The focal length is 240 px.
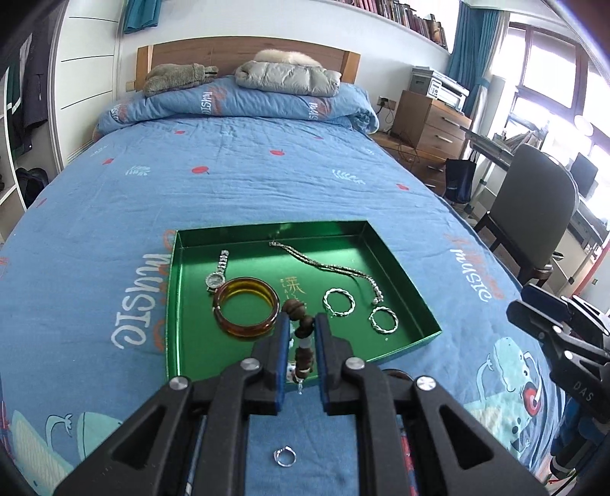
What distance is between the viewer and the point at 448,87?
1165mm

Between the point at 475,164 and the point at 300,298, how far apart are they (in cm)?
177.4

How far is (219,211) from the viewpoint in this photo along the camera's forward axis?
0.390 m

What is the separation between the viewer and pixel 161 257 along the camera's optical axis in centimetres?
29.0

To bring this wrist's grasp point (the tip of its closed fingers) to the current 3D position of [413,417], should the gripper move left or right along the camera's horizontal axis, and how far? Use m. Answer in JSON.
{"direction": "right", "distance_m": 0.037}

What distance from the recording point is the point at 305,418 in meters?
0.185

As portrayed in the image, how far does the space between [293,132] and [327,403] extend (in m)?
0.996

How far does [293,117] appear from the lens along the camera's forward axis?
1051mm

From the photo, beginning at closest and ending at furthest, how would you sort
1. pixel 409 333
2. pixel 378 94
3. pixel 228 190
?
pixel 409 333
pixel 228 190
pixel 378 94

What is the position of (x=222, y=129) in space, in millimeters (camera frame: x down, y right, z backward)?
(-506, -316, -792)

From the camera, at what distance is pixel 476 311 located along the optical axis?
316 millimetres

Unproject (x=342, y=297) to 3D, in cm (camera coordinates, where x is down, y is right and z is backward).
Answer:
(5.2, 5.3, -29.6)

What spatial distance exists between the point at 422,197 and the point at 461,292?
38.4 centimetres

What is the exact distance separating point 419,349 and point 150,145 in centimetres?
90.5

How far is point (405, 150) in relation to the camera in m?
1.421

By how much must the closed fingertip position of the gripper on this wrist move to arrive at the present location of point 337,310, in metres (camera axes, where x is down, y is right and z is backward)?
(0.031, 0.044, -0.149)

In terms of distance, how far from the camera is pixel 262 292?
0.275 metres

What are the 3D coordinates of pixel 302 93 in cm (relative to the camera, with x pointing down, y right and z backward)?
(-83.9, 0.5, -98.8)

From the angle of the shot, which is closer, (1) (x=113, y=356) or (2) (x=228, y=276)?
(1) (x=113, y=356)

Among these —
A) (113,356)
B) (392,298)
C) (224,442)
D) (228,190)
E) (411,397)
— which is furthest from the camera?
(228,190)

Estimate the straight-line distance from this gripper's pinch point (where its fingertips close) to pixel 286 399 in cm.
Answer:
12.2

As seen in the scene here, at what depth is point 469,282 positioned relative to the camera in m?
0.368

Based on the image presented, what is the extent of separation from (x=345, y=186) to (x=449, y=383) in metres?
0.487

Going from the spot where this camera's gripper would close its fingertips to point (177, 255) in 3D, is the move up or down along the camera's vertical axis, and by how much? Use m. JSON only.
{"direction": "up", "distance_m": 0.037}

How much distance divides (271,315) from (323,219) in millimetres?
240

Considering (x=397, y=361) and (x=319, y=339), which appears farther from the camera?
(x=397, y=361)

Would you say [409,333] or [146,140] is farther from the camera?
[146,140]
